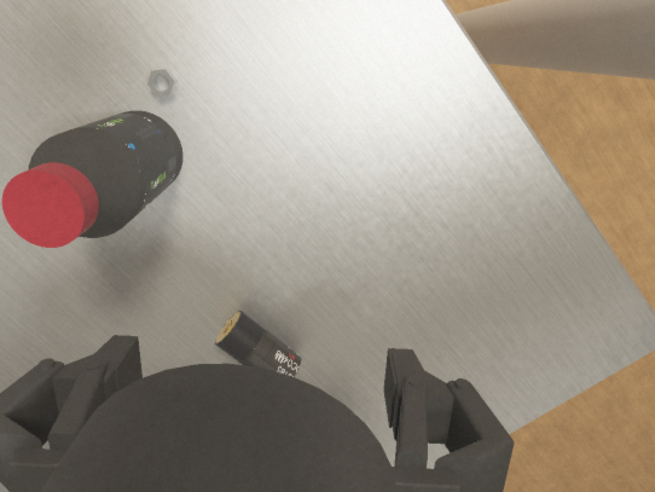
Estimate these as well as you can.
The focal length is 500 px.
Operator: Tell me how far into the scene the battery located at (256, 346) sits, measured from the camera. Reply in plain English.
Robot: Somewhere near 11.9 inches.
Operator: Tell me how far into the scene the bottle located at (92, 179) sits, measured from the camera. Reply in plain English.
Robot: Somewhere near 7.6 inches.
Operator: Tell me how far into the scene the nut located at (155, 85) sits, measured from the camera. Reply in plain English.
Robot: Somewhere near 10.4 inches.
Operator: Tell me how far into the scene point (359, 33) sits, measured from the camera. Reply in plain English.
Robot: Somewhere near 10.2 inches.
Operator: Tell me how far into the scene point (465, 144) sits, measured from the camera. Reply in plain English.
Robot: Somewhere near 11.1 inches.
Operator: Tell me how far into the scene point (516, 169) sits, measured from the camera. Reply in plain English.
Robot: Somewhere near 11.3 inches.
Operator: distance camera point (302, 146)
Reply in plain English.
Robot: About 11.1 inches from the camera.
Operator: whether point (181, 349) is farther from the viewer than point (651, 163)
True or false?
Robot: false
